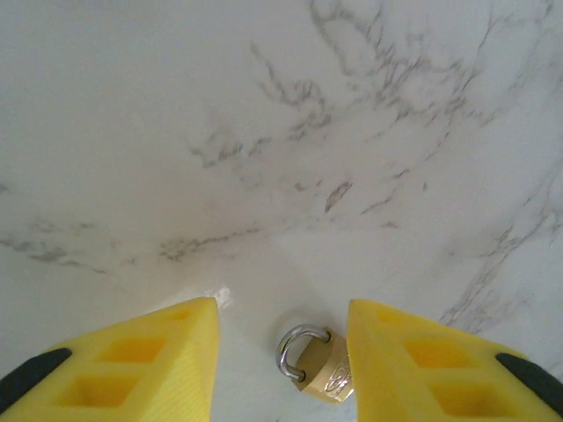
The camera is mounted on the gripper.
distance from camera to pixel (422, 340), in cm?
6.9 centimeters
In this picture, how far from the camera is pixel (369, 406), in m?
0.074 meters
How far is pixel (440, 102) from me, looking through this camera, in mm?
141 millimeters
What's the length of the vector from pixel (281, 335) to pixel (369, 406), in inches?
2.2 inches
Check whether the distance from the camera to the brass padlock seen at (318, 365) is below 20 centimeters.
Yes
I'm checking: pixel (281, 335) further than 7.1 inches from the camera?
No
